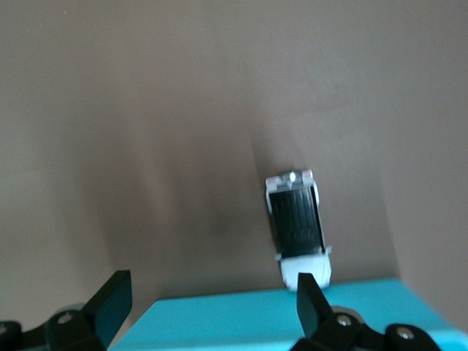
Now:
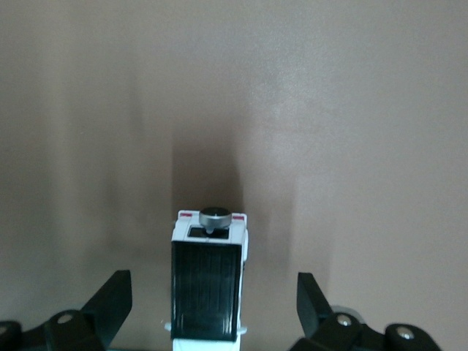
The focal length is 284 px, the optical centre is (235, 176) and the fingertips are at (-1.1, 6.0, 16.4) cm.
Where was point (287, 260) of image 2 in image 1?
[349, 198]
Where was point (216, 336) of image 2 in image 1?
[311, 248]
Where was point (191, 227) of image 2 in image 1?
[278, 184]
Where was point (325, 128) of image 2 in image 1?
[351, 99]
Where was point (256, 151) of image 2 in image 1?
[306, 129]
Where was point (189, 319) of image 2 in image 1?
[290, 244]
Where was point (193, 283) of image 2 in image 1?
[287, 219]
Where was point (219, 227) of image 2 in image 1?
[295, 181]
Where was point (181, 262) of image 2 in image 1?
[277, 206]
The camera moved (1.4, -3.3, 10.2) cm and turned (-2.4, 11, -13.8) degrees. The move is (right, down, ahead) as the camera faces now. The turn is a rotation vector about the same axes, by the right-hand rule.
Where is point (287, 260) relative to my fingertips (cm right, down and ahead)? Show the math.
Same point in image 1: (349, 198)
Lens distortion: small
Without the rotation = (349, 198) rotated by (2.4, -11, 13.8) degrees = (283, 204)
Parallax in y = 204 - 260 = -56 px
Pixels from centre = 204 - 176 = 28 px
Depth = (focal length * move down - pixels from centre * move ahead) / parallax = (284 * (-3.3) - 28 * 10.2) / (-56) = (-937.2 - 285.6) / (-56) = -1222.8 / (-56) = 21.8 cm
Right of the camera = (x - centre x) * depth / focal length = (287 - 235) * 21.8 / 284 = 4.0 cm
Down from the camera = (y - centre y) * depth / focal length = (260 - 176) * 21.8 / 284 = 6.4 cm
Offset = (right, down, depth) - fingertips = (4.0, 6.4, 21.8) - (-1.1, 6.0, 16.4) = (5.1, 0.4, 5.4) cm
Between the fingers? no
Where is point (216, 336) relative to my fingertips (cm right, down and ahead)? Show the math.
Same point in image 1: (311, 248)
Lens distortion: small
Without the rotation = (311, 248) rotated by (2.4, -11, 13.8) degrees = (238, 243)
Parallax in y = 243 - 336 = -93 px
Pixels from centre = 243 - 176 = 67 px
Depth = (focal length * move down - pixels from centre * move ahead) / parallax = (284 * (-3.3) - 67 * 10.2) / (-93) = (-937.2 - 683.4) / (-93) = -1620.6 / (-93) = 17.4 cm
Right of the camera = (x - centre x) * depth / focal length = (216 - 235) * 17.4 / 284 = -1.2 cm
Down from the camera = (y - centre y) * depth / focal length = (336 - 176) * 17.4 / 284 = 9.8 cm
Offset = (right, down, depth) - fingertips = (-1.2, 9.8, 17.4) - (-1.1, 6.0, 16.4) = (-0.1, 3.8, 1.0) cm
Between the fingers? no
